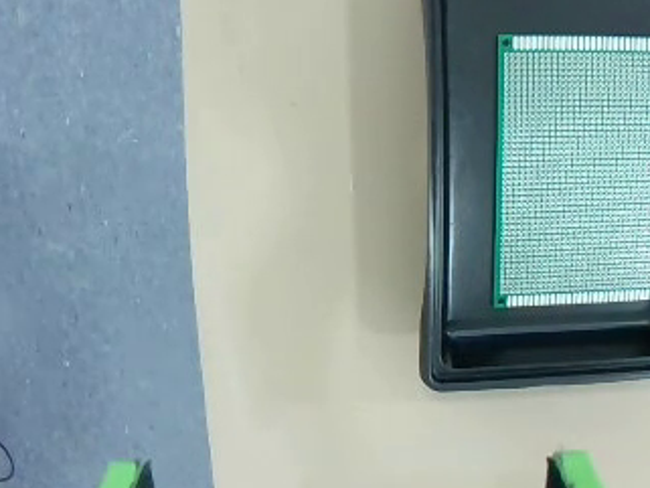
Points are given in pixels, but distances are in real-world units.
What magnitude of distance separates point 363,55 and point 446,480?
0.698ft

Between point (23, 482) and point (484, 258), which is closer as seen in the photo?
point (484, 258)

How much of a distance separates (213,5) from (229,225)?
0.09 m

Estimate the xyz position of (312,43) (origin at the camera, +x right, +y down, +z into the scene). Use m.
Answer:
(-0.005, -0.080, 0.285)

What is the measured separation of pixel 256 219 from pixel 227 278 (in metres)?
0.03

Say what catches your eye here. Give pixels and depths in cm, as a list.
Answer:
- BCB [584,169]: 29.5 cm

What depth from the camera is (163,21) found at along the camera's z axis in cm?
112.1

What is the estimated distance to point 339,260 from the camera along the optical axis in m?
0.32

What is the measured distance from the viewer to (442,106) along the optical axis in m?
0.26

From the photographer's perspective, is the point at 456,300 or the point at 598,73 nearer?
the point at 598,73

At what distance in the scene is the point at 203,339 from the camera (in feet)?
1.08

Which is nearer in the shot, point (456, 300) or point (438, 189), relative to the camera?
point (438, 189)

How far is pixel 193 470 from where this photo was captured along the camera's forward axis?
1.42 m

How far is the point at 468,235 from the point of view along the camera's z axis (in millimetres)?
306

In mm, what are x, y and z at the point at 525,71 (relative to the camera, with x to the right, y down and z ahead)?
(81, -70, 281)

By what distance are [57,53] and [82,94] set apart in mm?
82

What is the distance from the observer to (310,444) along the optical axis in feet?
1.15

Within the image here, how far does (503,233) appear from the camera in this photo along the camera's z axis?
306mm
